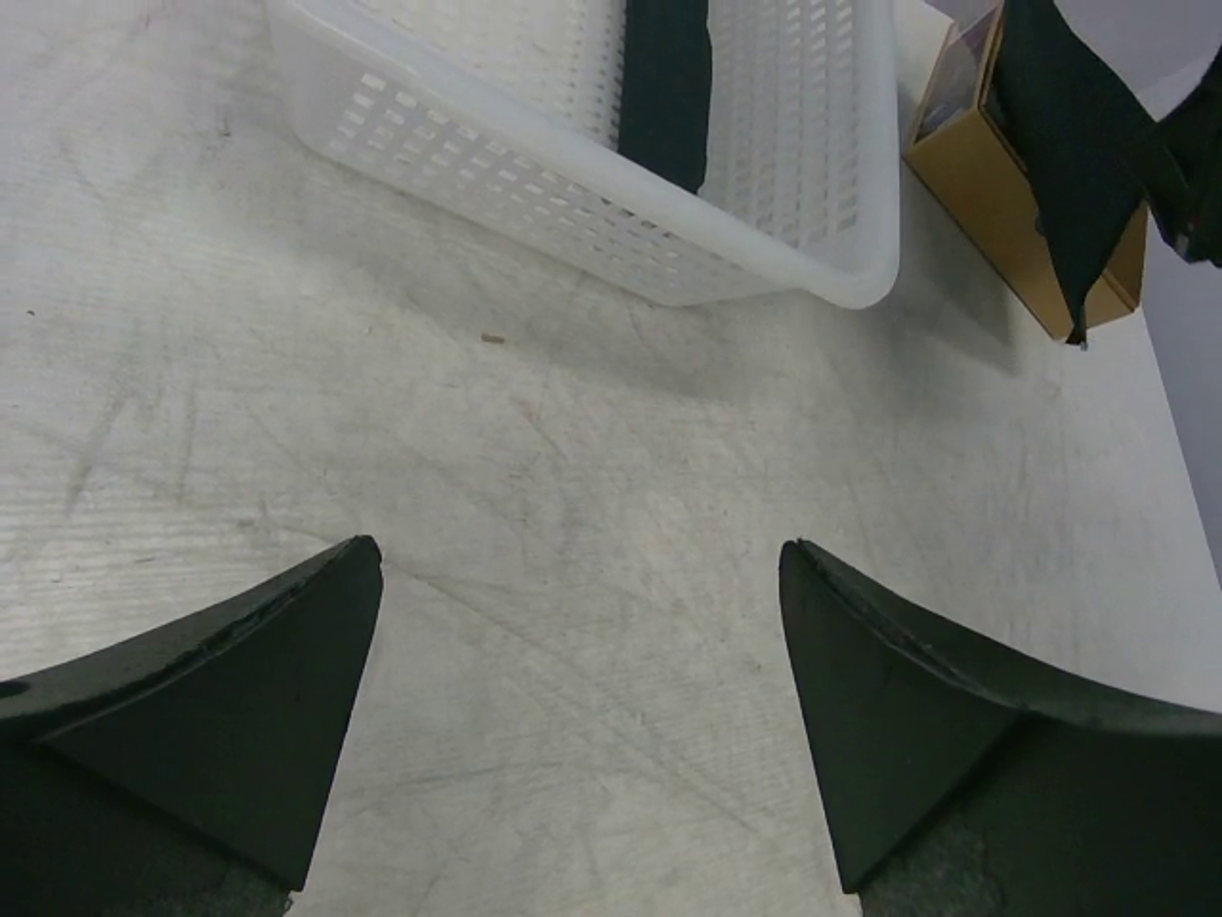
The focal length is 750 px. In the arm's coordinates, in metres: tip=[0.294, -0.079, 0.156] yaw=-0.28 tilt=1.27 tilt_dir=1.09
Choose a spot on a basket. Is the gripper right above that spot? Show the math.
Basket: pixel (478, 106)
Going straight down, the gripper lands at: (372, 622)
Gap right in the picture ≈ -0.016 m, after correcting for the viewing angle (in raw pixels, the point is right of the landing spot)
Gap up in the picture ≈ 0.135 m
Picture right, in the arm's axes = (cos(yaw), sin(yaw)) = (cos(-0.28), sin(-0.28)) = (0.961, -0.276)
Picture up, in the arm's axes = (-sin(yaw), cos(yaw)) = (0.276, 0.961)
Move = gap right × picture right + gap up × picture up = -0.016 × (0.961, -0.276) + 0.135 × (0.276, 0.961) = (0.022, 0.134) m
Goal = tip + move = (0.294, -0.079) + (0.022, 0.134) = (0.316, 0.055) m
Distance to move = √(0.022² + 0.134²) = 0.136 m
Lined up (within 0.02 m)? 0.136 ≥ 0.02, so no
